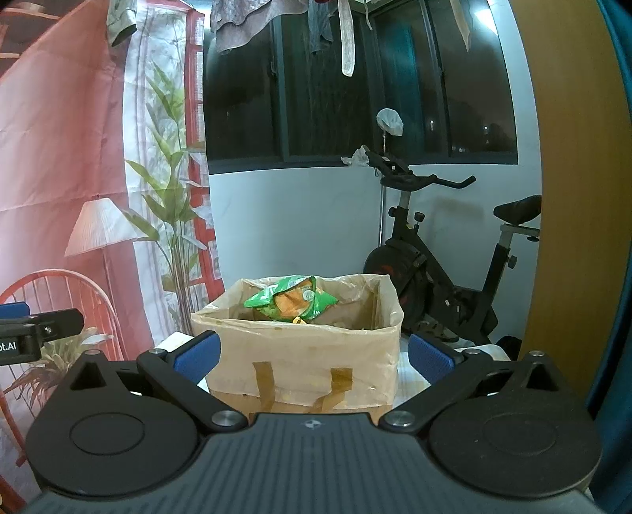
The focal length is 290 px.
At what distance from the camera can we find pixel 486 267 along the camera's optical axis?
52.13 inches

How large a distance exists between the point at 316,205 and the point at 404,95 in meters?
1.044

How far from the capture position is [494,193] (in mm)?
1223

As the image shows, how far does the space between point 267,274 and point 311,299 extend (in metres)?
1.072

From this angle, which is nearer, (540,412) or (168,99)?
(540,412)

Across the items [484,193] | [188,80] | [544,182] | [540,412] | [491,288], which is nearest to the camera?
[540,412]

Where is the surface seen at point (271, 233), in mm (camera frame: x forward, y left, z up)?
(1488, 211, 141)

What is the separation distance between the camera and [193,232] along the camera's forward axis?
3.092 ft

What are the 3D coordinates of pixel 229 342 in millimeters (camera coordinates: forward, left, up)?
(391, 117, -113)

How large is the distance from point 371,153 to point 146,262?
1.195 metres

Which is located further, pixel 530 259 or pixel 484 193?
pixel 484 193

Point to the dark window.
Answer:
[355,91]

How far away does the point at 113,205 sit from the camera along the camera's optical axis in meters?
0.614

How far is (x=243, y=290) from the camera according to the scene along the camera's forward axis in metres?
0.569

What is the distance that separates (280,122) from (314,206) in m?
0.524

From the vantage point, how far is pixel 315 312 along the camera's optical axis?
19.32 inches

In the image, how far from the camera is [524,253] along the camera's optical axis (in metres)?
1.124

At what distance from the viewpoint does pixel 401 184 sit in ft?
4.057
